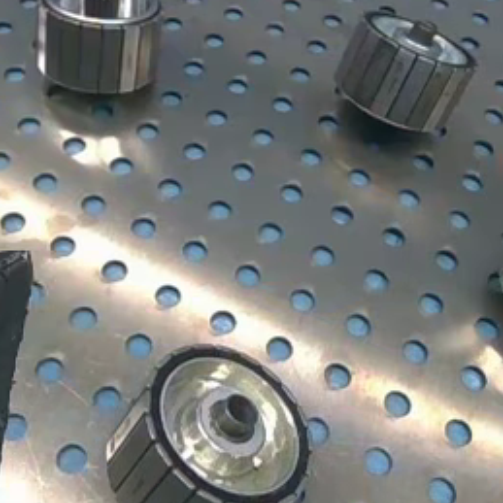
From this vantage point, how far off is the ribbed roller at pixel (402,72)?
A: 24.0 cm
B: 12.5 cm
A
The metal roller at pixel (208,449) is how far from the camera?
A: 15.8 cm
B: 10.0 cm
A
Estimate the true distance between the metal roller at pixel (208,449) and the ribbed roller at pixel (402,72).
A: 25.1 cm
B: 46.0 cm
C: 84.2 cm
D: 13.7 cm
D
The ribbed roller at pixel (402,72) width?
A: 8.8 cm
B: 41.3 cm
C: 19.0 cm
D: 4.0 cm
D
